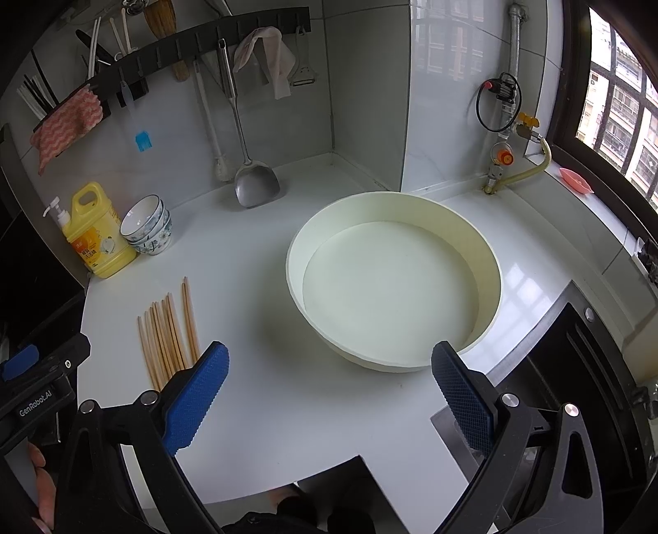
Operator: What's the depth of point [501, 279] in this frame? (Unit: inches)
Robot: Close to 11 inches.
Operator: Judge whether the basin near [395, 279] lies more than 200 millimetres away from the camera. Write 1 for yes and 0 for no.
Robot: 1
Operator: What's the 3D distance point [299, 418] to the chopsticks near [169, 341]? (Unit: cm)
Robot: approx 24 centimetres
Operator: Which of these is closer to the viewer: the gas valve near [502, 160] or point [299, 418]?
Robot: Closer: point [299, 418]
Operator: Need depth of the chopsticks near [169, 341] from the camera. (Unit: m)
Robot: Roughly 0.34 metres from the viewpoint.
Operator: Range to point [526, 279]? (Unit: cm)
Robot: I'd estimate 37 centimetres.
